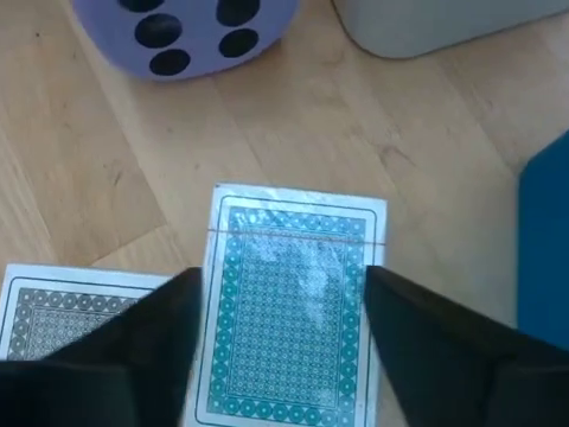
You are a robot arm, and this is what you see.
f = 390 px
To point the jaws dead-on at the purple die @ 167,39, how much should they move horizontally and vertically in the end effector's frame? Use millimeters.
left by 40, then up by 67
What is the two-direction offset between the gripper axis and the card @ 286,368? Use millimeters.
right by 4, then down by 43
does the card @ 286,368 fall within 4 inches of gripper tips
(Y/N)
Y
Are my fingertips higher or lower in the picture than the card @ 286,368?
higher
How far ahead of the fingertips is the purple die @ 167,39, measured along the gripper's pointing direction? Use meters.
0.062
